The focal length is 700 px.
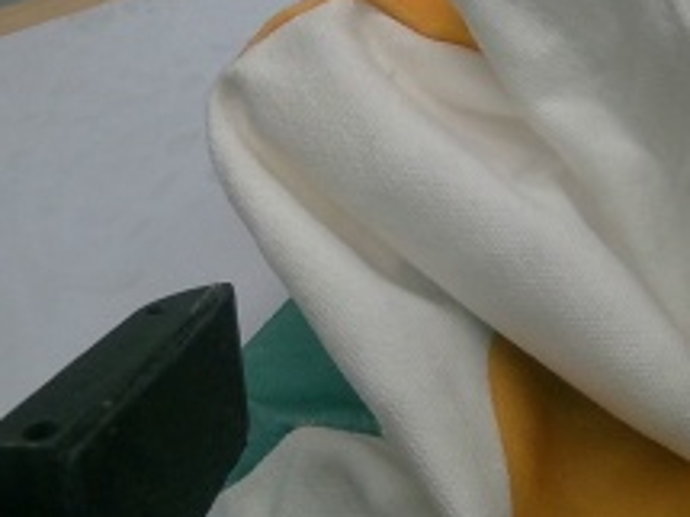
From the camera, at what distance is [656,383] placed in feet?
0.353

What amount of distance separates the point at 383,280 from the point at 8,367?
145 millimetres

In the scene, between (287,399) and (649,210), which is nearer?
(649,210)

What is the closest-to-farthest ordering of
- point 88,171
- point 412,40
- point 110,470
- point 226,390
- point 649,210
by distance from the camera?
point 110,470 < point 226,390 < point 649,210 < point 412,40 < point 88,171

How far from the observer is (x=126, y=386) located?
0.250ft

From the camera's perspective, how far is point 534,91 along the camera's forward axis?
0.416ft

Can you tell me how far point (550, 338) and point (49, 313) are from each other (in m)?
0.176

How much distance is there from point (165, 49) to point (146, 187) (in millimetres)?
100

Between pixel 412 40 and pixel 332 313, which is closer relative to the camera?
pixel 332 313

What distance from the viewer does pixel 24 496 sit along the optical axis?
0.067 meters

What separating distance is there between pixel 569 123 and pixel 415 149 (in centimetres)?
2.9

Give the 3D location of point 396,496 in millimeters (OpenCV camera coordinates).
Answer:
(10, 46, 134)

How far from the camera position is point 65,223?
0.270 meters

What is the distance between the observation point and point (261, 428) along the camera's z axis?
0.167 m

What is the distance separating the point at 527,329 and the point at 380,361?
27 mm

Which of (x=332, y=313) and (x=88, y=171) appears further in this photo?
(x=88, y=171)

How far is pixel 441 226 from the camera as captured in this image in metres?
0.126

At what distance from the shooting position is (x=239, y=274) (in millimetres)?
228

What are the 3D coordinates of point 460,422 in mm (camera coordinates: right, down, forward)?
(20, 28, 119)

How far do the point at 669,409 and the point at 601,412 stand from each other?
0.144 feet

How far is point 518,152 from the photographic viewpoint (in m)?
0.133

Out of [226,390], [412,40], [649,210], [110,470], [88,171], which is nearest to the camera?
[110,470]

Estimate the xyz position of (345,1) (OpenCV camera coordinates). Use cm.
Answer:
(0.1, -5.5, 15.3)
